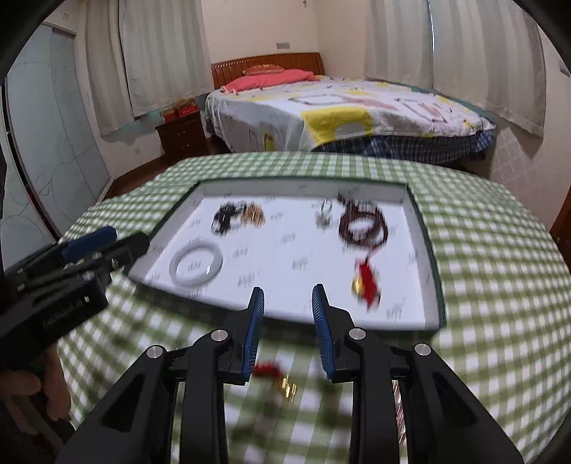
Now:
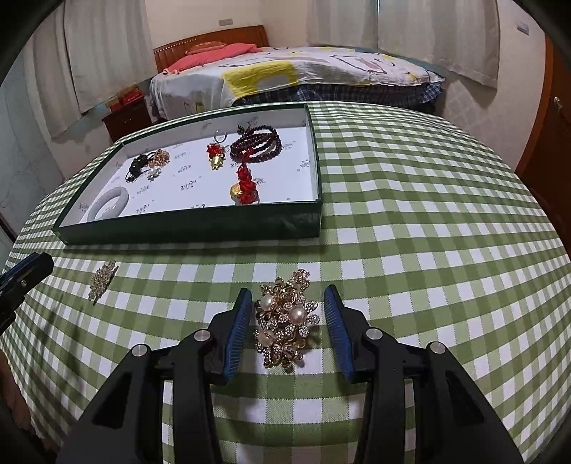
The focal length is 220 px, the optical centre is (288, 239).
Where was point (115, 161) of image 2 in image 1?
[192, 199]
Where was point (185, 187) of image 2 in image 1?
[296, 266]
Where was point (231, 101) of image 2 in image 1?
[310, 147]
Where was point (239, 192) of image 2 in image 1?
[362, 290]
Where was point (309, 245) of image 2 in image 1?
hidden
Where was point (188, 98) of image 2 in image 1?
[255, 127]
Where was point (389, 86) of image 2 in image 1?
[449, 137]
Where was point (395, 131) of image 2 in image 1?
[474, 215]
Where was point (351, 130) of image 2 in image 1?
[440, 214]
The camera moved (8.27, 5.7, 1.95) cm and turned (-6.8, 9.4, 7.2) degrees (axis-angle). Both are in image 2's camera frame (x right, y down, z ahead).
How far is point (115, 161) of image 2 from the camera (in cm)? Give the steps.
Match in image 1: (192, 199)
Lens distortion: too large to triangulate
Depth by eye ~ 27.3 cm
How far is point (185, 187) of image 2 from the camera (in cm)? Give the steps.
Match in image 1: (296, 266)
Lens distortion: too large to triangulate
Depth by eye ~ 21.2 cm
